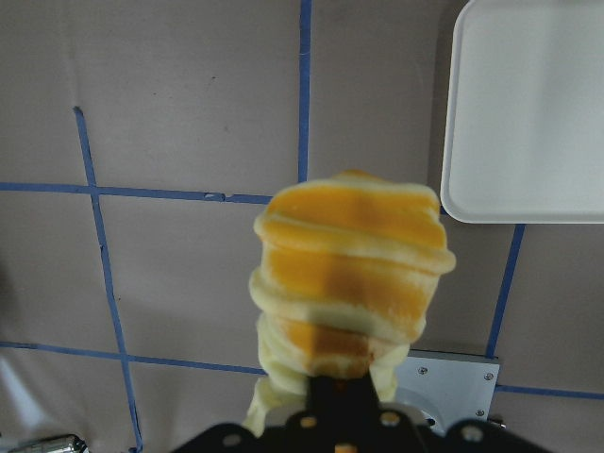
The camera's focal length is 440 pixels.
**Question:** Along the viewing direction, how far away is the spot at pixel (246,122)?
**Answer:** 18.1 inches

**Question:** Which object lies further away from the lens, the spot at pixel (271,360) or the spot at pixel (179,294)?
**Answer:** the spot at pixel (179,294)

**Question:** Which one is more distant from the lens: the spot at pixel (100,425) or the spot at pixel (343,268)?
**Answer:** the spot at pixel (100,425)

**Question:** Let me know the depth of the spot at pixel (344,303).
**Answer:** 5.7 inches

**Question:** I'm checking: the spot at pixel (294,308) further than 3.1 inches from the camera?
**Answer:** yes

